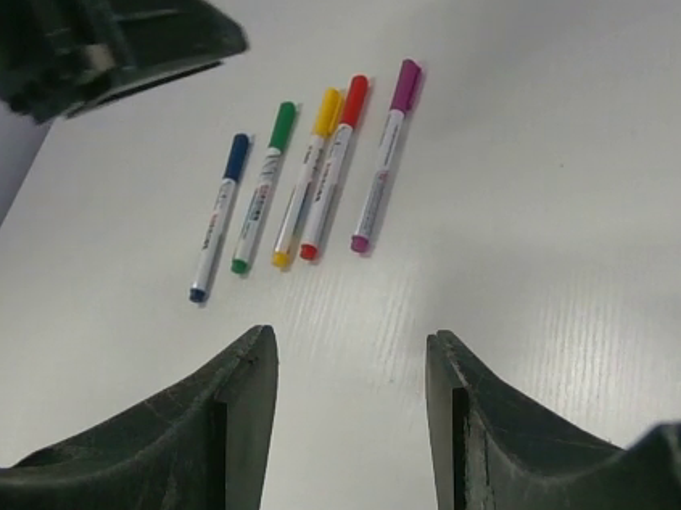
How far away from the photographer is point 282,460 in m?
0.350

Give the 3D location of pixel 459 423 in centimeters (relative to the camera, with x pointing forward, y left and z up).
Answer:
(9.0, -1.7, -2.4)

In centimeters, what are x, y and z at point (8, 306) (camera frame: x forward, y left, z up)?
(63.3, 32.4, -5.0)

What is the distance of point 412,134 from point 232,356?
0.306m

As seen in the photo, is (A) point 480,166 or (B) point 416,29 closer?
(A) point 480,166

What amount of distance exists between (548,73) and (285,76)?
0.769 ft

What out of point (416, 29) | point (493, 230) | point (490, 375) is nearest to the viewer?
point (490, 375)

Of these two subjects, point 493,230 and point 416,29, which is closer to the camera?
point 493,230

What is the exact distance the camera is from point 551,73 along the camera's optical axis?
14.23 inches

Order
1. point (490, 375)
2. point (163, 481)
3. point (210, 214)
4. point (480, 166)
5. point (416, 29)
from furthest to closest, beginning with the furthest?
1. point (210, 214)
2. point (416, 29)
3. point (480, 166)
4. point (490, 375)
5. point (163, 481)

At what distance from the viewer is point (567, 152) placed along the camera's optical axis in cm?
33.1

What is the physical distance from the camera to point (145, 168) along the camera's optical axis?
59.5cm

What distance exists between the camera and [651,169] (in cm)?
29.8

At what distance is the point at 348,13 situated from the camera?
0.511 metres

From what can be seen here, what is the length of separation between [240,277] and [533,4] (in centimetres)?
26.3

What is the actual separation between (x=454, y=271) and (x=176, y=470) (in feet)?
0.913

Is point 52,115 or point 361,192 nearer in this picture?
point 52,115

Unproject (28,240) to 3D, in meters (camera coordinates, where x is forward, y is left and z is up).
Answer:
(0.676, 0.325, 0.015)

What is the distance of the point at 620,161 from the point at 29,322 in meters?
0.522

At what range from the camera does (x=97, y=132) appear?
695mm

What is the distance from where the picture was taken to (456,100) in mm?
396

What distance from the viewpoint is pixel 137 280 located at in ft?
1.699

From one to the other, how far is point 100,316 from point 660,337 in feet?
1.396
